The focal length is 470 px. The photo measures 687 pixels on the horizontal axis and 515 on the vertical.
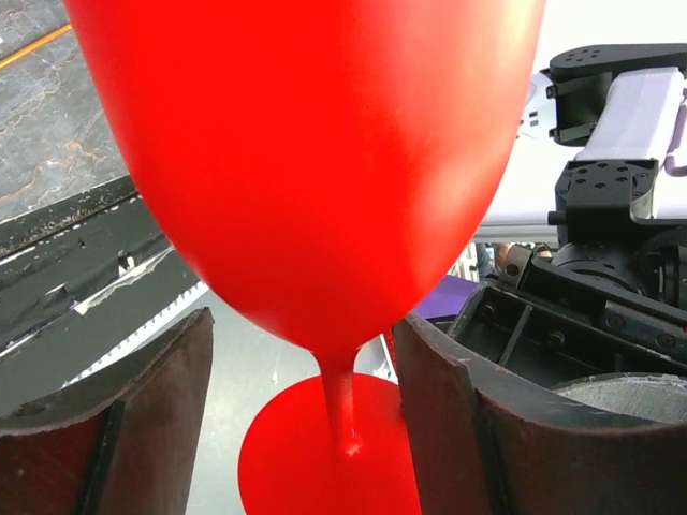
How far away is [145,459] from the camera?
3.10 inches

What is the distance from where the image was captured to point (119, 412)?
0.228 feet

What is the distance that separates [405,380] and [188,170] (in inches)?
3.16

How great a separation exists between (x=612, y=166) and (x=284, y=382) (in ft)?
1.552

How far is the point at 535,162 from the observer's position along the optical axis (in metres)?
0.809

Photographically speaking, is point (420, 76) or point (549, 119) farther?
point (549, 119)

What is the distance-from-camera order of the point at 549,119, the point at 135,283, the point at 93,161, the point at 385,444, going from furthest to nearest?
the point at 549,119, the point at 135,283, the point at 93,161, the point at 385,444

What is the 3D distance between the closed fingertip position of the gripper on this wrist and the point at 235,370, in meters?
0.438

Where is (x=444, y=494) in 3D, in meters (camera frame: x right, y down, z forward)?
(0.020, 0.046, 0.092)

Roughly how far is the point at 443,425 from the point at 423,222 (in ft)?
0.129

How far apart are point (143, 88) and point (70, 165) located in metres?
0.367

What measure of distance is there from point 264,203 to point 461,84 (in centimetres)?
3.6

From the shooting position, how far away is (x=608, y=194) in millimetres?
315

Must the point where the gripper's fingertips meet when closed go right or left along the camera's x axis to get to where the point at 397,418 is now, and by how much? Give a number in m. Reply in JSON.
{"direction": "right", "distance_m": 0.032}

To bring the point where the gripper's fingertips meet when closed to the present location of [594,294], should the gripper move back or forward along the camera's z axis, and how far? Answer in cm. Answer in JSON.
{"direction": "forward", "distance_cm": 6.3}

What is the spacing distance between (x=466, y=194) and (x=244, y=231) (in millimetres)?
42

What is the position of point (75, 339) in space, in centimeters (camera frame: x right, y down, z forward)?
(-22.6, 6.9, 37.4)

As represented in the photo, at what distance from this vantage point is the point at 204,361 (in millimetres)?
124

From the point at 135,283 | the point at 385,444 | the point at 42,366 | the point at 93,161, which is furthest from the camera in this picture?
the point at 135,283

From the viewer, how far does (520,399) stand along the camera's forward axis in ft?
0.262

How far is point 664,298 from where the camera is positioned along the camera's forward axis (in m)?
0.269

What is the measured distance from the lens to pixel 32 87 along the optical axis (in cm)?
34.6

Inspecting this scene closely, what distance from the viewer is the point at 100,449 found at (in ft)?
0.202

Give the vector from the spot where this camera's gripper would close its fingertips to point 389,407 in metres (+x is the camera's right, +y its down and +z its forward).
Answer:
(0.030, 0.037, 0.025)

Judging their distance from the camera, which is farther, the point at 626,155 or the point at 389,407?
the point at 626,155

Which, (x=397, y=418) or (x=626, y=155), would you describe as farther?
(x=626, y=155)

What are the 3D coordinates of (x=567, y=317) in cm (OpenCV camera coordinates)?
(9.5, 2.6, 20.6)
